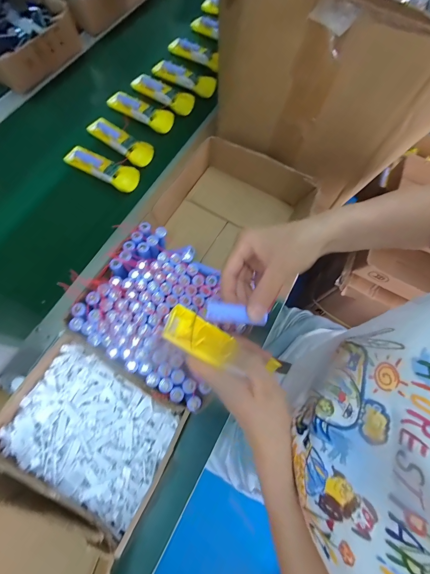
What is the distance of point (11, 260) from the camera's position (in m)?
0.70

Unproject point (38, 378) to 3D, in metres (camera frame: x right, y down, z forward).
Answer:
(-0.242, 0.125, 0.365)

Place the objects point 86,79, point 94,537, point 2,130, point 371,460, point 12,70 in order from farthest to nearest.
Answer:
1. point 86,79
2. point 2,130
3. point 12,70
4. point 94,537
5. point 371,460

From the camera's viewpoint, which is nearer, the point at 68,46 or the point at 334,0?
the point at 334,0

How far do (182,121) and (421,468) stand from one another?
0.75 m

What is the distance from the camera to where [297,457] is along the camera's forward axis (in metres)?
0.28

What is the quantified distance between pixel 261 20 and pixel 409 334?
412 millimetres

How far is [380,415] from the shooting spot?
238 millimetres

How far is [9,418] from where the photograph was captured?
34.4 centimetres

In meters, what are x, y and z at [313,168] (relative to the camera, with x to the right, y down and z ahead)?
(0.180, -0.217, 0.481)

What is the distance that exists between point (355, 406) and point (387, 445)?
3.7 cm

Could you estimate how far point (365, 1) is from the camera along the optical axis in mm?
297

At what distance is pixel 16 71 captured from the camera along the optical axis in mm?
576

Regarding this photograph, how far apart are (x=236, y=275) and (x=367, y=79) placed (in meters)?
0.34

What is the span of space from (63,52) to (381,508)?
0.96 meters

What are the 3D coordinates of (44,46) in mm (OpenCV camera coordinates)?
(-388, -546, 586)

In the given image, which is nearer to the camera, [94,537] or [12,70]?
[94,537]

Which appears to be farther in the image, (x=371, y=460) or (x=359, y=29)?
(x=359, y=29)

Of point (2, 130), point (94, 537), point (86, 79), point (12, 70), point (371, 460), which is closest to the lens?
point (371, 460)

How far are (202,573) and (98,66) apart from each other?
1.52 m

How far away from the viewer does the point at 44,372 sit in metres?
0.37

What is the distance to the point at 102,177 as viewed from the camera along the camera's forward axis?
0.52 meters

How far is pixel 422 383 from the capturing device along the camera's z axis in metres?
0.22
